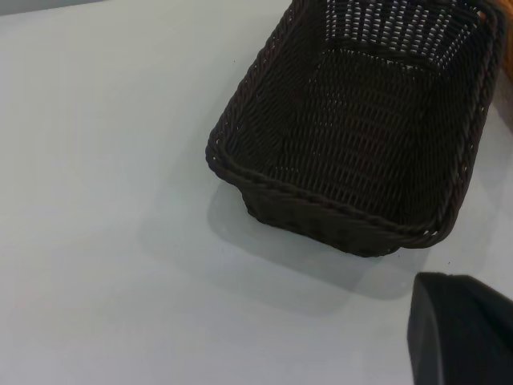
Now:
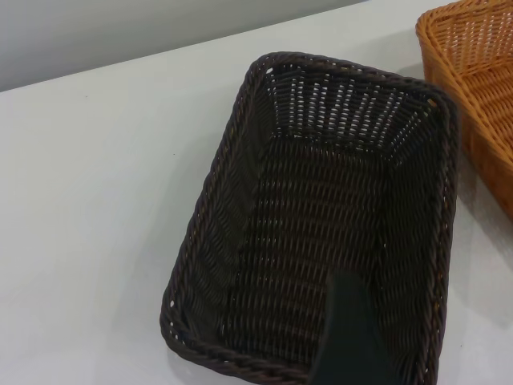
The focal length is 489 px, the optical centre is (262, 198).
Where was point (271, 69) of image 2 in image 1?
out of view
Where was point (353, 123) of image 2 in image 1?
[405, 38]
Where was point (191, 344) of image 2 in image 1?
[231, 167]
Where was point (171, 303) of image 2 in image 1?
[217, 141]
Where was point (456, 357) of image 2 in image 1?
[480, 249]
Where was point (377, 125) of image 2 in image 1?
[428, 41]
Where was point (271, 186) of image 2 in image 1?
[320, 89]
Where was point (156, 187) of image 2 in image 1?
[215, 84]
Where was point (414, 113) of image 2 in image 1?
[464, 26]
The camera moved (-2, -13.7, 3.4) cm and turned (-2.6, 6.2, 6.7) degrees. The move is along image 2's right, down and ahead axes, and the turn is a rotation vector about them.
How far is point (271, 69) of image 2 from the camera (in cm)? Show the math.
Same point in image 1: out of view, so can't triangulate
Depth by eye ≈ 48.6 cm
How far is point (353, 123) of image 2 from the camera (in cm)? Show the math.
Same point in image 1: (405, 38)
Lens distortion: small
With the camera's turn undone = (405, 38) rotated by (2.6, -6.2, -6.7) degrees = (331, 5)
Parallax in y = 5 - 123 = -118 px
Pixels from centre = 5 - 198 = -193 px
Depth = (focal length · move down - pixels from centre · move ahead) / parallax = (489 · (-13.7) - (-193) · 3.4) / (-118) = (-6699.3 - (-656.2)) / (-118) = -6043.1 / (-118) = 51.2 cm
